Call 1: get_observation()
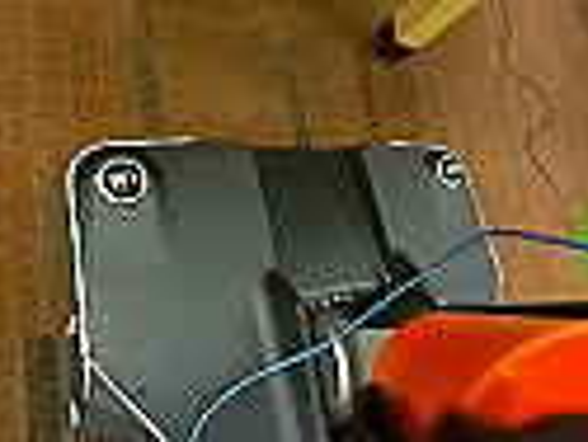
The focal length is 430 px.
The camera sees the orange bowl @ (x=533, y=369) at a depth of 14 centimetres.
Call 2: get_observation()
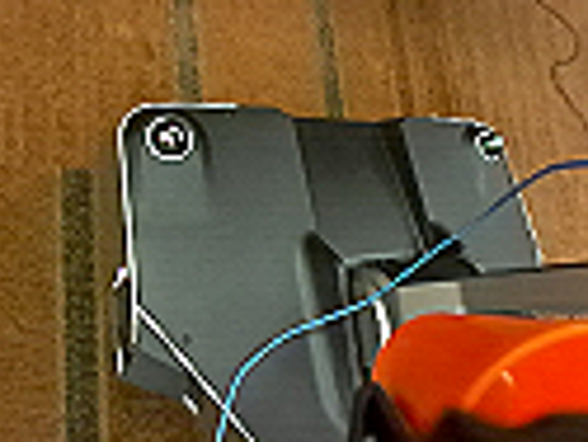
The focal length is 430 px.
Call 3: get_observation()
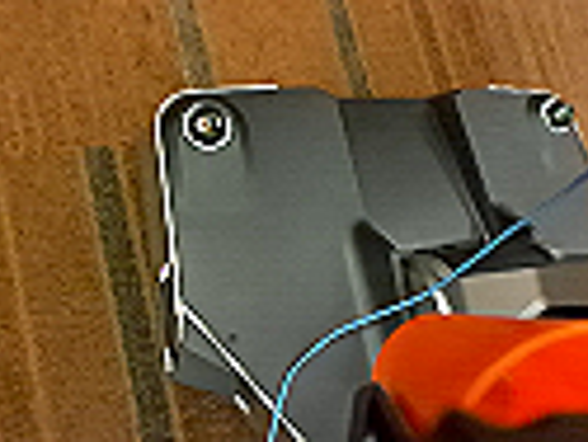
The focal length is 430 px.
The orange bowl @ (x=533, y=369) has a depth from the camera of 15 centimetres.
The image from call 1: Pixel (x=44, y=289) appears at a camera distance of 69 centimetres.
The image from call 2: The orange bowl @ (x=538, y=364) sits 13 centimetres from the camera.
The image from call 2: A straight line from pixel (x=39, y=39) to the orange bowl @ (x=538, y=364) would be 88 centimetres long.
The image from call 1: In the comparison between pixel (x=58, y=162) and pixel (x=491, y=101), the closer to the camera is pixel (x=58, y=162).
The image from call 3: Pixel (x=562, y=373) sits 15 centimetres from the camera.
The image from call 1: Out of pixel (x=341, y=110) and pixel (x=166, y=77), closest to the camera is pixel (x=166, y=77).
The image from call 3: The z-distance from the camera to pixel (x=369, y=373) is 44 centimetres.
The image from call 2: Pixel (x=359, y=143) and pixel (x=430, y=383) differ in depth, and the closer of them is pixel (x=430, y=383).
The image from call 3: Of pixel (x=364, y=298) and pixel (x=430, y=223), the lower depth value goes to pixel (x=364, y=298).
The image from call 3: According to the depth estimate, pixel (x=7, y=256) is 66 centimetres from the camera.
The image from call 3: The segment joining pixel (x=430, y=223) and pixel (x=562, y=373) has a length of 42 centimetres.
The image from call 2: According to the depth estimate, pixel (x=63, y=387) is 67 centimetres from the camera.
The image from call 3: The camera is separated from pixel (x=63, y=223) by 69 centimetres.
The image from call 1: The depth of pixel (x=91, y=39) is 81 centimetres.
